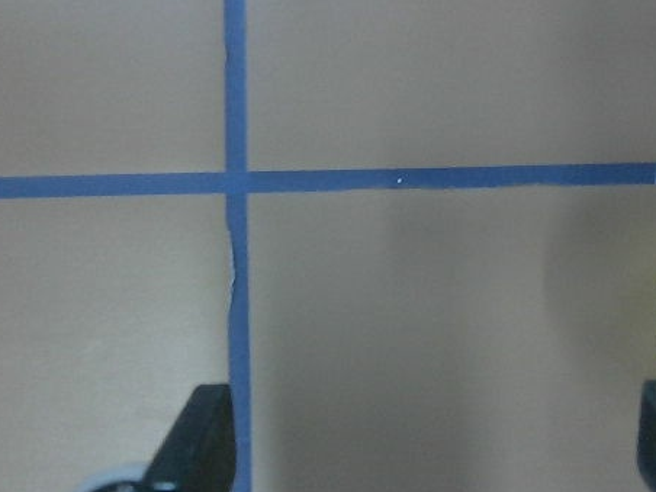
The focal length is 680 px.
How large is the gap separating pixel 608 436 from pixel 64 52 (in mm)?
310

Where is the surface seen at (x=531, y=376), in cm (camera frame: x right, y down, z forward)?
(9.5, 6.1, 31.1)

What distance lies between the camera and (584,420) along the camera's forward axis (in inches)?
12.20

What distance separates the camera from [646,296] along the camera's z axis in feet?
1.007

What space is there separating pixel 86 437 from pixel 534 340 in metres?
0.214

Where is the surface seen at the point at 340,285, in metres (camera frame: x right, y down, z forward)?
(0.006, 0.018, 0.318)

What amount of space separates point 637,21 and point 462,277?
0.145 m

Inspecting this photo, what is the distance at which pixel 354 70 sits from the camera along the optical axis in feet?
1.036

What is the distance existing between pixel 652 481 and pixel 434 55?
22.6cm

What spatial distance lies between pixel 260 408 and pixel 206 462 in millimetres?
198

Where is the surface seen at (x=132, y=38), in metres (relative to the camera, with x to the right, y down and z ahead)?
(-0.090, -0.096, 0.322)

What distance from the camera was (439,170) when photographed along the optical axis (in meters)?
0.313

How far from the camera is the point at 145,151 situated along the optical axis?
1.062 feet

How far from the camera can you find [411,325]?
0.316 m

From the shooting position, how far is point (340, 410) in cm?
31.9

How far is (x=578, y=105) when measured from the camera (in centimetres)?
30.7

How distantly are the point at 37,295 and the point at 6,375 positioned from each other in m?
0.040

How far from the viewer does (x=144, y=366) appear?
12.83 inches
